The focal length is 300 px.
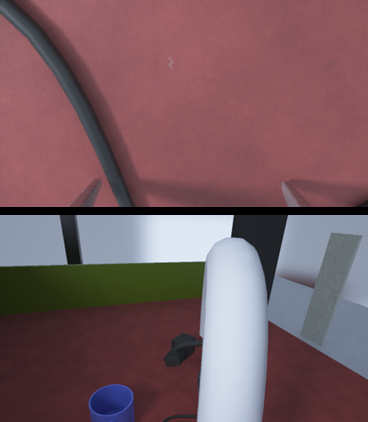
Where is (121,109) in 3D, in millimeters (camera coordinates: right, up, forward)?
(-27, -3, 126)

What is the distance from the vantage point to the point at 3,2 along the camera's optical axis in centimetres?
10.4

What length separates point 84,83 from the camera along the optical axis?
122mm

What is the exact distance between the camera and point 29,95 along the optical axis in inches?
4.91

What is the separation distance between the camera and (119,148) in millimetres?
133

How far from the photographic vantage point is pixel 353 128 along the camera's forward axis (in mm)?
125

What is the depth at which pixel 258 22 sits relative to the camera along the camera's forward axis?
0.11m

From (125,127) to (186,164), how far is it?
0.107ft

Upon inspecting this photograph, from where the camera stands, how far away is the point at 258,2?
4.21 inches

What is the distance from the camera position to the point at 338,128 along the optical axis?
12.5cm

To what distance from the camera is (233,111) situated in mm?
124

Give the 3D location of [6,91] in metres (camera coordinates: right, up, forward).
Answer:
(-0.075, 0.005, 0.125)

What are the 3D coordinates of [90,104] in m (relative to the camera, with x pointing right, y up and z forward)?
(-0.039, 0.000, 0.122)
